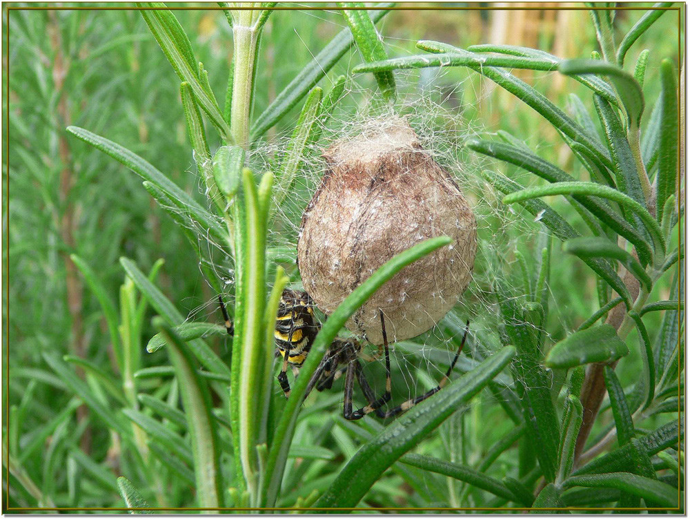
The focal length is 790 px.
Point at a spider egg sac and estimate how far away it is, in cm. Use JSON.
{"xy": [382, 227], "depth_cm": 8.8}
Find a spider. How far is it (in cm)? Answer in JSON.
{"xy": [336, 357], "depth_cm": 10.5}
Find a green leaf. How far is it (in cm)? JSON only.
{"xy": [320, 350], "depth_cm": 7.5}
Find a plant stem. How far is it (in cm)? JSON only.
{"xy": [242, 76], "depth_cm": 9.2}
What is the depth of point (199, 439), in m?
0.079
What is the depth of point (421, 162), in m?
0.093
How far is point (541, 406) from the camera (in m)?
0.094
